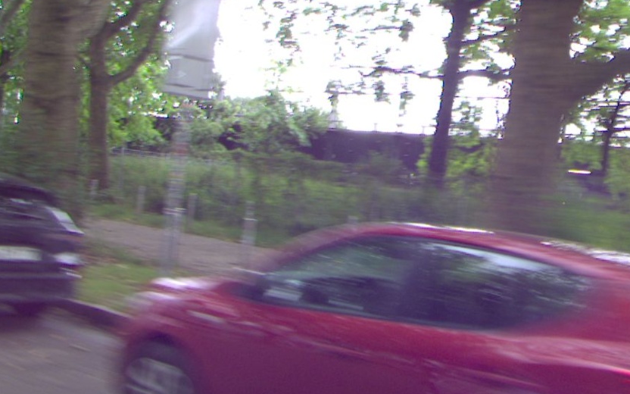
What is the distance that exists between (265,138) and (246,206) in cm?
2248

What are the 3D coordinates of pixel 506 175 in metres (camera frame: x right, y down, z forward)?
(1.77, -0.20, 6.71)

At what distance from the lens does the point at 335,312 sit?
3809 millimetres

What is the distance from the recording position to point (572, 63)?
664cm

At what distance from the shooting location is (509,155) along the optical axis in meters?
6.71

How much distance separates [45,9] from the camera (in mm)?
12093

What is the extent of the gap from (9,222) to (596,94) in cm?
553

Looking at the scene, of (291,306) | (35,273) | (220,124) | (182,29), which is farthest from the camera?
(220,124)

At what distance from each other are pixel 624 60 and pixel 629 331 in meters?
4.71

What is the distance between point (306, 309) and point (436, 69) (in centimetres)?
2419

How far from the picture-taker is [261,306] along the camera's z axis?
4.17 meters

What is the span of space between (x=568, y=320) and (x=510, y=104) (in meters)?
3.99

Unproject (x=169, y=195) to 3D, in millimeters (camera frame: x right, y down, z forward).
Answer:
(-4149, -40, 23608)

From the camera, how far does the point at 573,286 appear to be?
10.2 feet

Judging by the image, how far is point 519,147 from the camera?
669 centimetres

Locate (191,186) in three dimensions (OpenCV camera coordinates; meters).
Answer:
(-3.96, -0.33, 26.69)

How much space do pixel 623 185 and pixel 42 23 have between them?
20287 mm

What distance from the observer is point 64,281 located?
25.8 ft

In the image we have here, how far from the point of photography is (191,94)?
30.1 ft

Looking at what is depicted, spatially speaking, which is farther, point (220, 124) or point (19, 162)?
point (220, 124)

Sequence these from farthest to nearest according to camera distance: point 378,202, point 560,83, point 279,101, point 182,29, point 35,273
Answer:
point 279,101, point 378,202, point 182,29, point 35,273, point 560,83

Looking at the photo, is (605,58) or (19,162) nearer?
(605,58)

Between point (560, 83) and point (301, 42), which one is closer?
point (560, 83)
